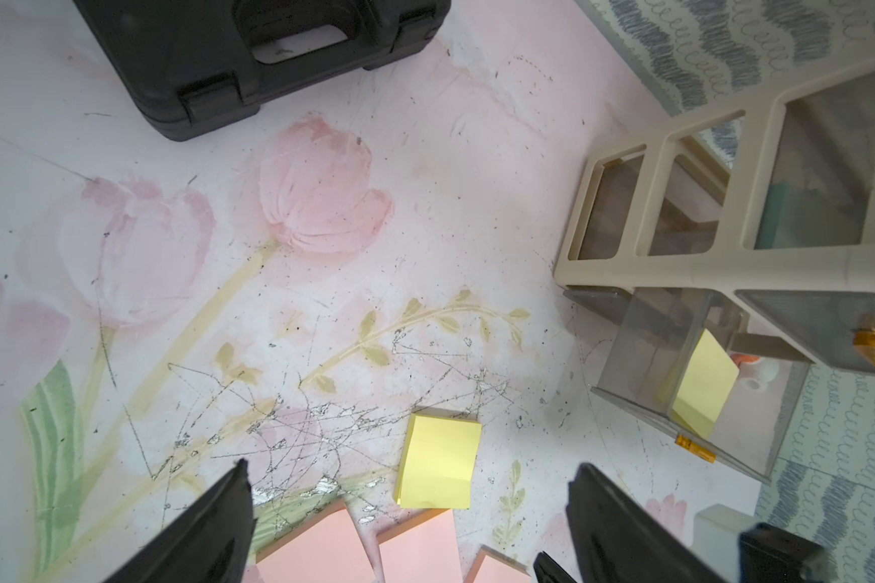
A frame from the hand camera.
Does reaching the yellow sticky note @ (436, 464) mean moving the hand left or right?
Right!

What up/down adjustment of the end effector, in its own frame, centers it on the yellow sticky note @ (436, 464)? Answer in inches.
Shift 7.6 in down.

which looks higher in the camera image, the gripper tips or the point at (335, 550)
The gripper tips are higher in the camera image.

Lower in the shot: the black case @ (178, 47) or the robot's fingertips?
In the shot, the robot's fingertips appear lower than the black case @ (178, 47).

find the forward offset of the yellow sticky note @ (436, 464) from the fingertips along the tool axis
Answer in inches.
Still 6.2 in.

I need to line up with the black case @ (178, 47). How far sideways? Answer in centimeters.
Best guess: 13.0 cm to the left.

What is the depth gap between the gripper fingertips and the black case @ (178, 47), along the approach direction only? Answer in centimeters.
Something like 16.5 cm.

